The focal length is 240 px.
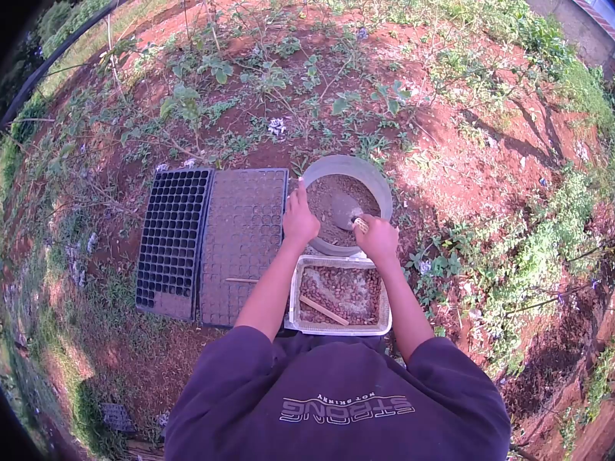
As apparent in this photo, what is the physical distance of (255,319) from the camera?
365 mm

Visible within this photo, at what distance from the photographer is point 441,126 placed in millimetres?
1646

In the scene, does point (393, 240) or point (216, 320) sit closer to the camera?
point (393, 240)

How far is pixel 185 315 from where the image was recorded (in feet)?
2.188

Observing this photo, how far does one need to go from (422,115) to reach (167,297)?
2175mm

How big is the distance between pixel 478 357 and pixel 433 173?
144.1 centimetres

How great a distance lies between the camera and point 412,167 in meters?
1.607

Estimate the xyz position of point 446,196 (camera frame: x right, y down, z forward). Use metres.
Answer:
(1.058, -0.262, 1.571)

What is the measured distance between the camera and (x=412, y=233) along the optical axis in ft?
4.915

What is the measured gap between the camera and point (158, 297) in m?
0.682

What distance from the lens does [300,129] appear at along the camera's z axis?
1.755 meters

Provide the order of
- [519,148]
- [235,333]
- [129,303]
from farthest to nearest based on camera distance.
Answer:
[519,148], [129,303], [235,333]

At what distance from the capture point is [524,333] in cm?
111.5

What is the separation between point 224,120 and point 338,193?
1.652 meters

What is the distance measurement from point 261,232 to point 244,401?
552 millimetres

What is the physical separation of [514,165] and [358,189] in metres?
2.255

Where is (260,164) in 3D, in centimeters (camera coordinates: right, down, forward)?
(-33.3, -45.7, 157.4)

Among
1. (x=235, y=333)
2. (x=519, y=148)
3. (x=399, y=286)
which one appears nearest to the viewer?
(x=235, y=333)

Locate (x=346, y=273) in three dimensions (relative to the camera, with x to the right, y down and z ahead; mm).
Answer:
(122, 136, 723)

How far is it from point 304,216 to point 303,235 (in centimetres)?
5.3

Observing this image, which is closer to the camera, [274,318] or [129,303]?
[274,318]

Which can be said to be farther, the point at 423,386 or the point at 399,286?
the point at 399,286

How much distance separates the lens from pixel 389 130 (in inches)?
64.68
